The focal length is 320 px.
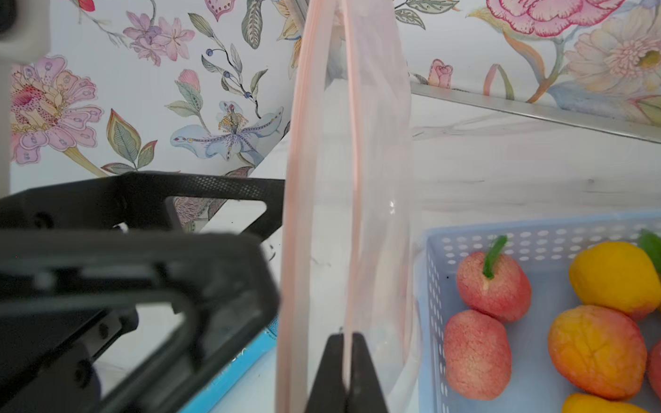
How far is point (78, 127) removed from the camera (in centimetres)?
48.6

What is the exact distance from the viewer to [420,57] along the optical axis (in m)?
0.540

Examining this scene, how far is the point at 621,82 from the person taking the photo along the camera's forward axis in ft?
1.201

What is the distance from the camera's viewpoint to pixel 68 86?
1.513 ft

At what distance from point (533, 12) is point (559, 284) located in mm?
308

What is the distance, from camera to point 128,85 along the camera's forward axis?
1.667 feet

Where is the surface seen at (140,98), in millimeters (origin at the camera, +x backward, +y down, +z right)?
(-525, -169, -314)

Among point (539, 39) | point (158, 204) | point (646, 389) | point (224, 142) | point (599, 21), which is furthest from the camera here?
point (224, 142)

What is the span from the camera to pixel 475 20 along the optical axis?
42.7cm

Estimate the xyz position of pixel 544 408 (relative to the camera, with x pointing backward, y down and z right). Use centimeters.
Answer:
(-28.5, 16.3, 18.8)

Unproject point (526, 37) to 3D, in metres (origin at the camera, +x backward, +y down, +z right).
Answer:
(-0.399, -0.215, 0.268)

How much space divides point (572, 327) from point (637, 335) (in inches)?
1.68

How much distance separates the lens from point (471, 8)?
418mm

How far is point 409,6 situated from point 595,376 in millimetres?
491

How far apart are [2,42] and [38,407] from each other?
0.096 metres

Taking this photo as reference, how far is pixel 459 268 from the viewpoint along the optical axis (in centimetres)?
33.0

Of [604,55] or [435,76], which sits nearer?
[604,55]

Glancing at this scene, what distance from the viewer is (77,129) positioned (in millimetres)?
486

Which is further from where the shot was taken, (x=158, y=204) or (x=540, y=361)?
(x=540, y=361)

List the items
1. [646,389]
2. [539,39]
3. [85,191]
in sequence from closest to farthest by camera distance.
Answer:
[85,191] < [646,389] < [539,39]

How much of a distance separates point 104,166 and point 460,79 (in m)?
0.607

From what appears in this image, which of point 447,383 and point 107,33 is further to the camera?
point 107,33
